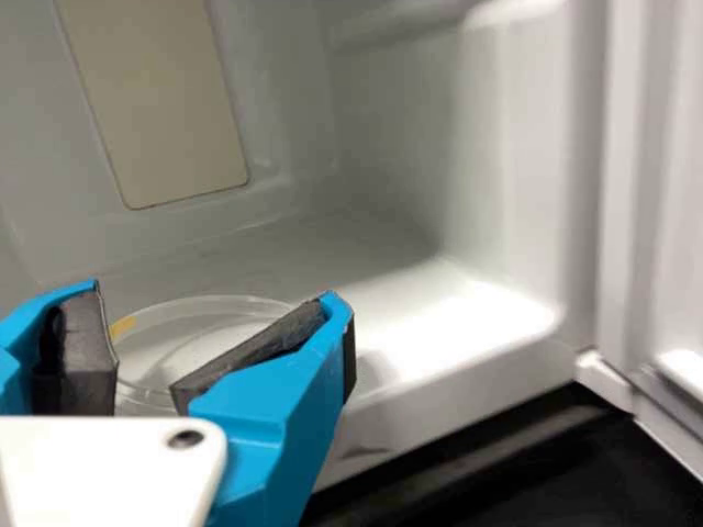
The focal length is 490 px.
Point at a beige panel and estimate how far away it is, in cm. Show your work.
Pixel: (153, 99)
Edge pixels: (88, 107), (224, 75)
Apparent span = √((224 - 88)² + (107 - 75)²) = 140 px
Real span ≈ 10.6 cm
Depth = focal length × real span / apparent span = 490 × 10.6 / 140 = 37.1 cm
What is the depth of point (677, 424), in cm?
18.8
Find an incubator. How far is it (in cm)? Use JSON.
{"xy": [495, 165], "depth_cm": 23.9}
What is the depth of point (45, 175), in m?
0.385
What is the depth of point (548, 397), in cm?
24.5
